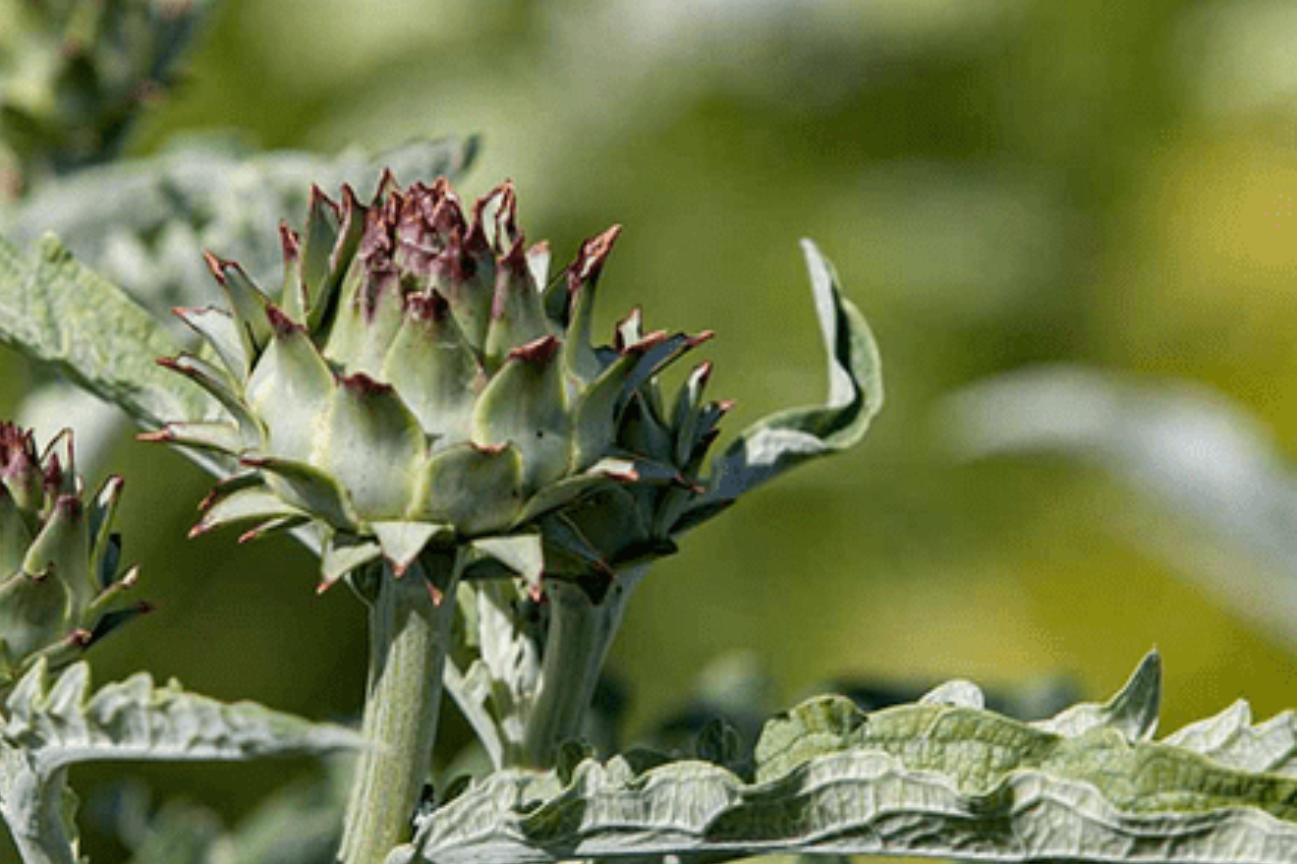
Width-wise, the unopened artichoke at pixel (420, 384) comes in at 89 mm.
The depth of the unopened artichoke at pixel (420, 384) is 670 mm.
